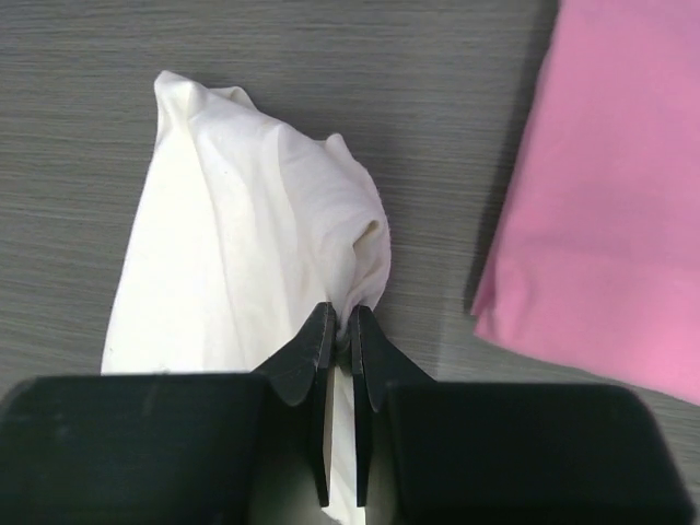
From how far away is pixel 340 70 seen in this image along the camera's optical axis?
0.29 meters

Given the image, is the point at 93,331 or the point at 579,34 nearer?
the point at 579,34

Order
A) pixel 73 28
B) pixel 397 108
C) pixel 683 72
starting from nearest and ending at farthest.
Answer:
pixel 683 72, pixel 397 108, pixel 73 28

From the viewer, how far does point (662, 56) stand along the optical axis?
0.22 m

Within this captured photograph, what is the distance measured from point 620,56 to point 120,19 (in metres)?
0.33

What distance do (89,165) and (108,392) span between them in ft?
1.17

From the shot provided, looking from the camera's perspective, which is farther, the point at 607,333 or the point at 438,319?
the point at 438,319

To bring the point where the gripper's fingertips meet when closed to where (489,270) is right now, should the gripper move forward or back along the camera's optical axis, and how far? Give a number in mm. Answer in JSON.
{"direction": "forward", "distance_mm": 95}

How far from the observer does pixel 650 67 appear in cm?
21.9

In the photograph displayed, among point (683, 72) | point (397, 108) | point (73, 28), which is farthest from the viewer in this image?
point (73, 28)

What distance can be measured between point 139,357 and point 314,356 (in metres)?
0.24

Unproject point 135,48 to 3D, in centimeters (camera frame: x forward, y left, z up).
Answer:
(31.4, 16.0, 15.8)

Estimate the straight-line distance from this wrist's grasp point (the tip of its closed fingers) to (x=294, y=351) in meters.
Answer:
0.05

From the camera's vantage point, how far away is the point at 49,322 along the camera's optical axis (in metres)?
0.34

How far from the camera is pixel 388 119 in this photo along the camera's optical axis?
0.28 metres

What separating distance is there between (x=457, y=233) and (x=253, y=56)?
0.612 feet

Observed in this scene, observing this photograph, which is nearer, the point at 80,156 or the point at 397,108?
the point at 397,108

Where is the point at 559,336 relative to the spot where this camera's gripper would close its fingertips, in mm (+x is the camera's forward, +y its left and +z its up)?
(76, -113, -21)

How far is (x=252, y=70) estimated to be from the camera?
29.7 centimetres

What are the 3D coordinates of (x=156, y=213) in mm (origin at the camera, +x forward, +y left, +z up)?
(294, 134, 33)

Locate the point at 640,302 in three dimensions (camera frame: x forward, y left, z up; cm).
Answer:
(21.7, -14.8, -2.1)

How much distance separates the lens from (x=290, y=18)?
290mm

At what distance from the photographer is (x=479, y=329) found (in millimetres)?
243

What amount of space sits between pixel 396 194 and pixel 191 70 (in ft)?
0.57

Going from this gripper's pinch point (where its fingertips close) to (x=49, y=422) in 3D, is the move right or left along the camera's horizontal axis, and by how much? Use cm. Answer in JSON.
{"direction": "left", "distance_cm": 2.0}

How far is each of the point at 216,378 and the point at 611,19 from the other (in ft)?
0.90

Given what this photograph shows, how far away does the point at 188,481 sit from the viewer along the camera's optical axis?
0.03m
